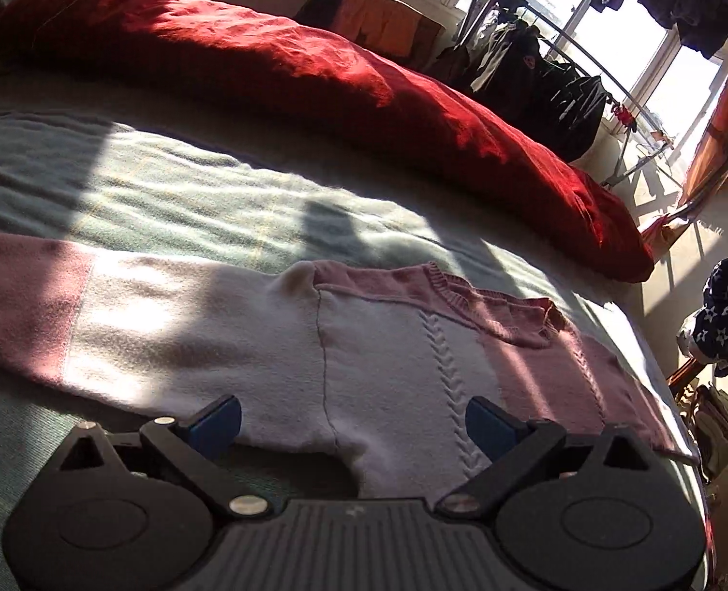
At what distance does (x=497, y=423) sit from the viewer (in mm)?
116

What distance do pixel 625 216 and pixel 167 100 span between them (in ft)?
3.720

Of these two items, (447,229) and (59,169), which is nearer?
(59,169)

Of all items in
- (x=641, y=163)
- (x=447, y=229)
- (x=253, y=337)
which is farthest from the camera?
(x=641, y=163)

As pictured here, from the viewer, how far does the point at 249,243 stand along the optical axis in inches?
12.08

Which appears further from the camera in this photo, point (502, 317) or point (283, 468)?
point (502, 317)

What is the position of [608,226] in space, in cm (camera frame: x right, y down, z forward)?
(65.2, -19.3, 78.9)

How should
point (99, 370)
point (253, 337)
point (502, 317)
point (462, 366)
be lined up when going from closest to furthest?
point (99, 370) → point (253, 337) → point (462, 366) → point (502, 317)

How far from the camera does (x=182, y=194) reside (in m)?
0.312

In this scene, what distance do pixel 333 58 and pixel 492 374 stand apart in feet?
1.934

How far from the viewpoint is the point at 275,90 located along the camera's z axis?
48.6cm

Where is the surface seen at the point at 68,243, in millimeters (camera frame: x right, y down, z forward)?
(-224, -43, 205)

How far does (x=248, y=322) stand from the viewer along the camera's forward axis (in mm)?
234

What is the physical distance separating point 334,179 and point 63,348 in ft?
1.260

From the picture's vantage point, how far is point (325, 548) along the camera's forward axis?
4.5 cm

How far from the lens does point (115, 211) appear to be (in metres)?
0.255

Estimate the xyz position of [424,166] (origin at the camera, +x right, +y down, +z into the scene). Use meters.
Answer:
(0.106, -0.226, 0.597)

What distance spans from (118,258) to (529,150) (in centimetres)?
80.8

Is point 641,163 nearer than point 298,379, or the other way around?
point 298,379

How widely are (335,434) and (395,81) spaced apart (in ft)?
2.115

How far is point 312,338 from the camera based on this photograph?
0.246 metres

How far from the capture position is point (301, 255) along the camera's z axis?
12.81 inches

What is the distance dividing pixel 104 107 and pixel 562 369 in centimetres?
70.0
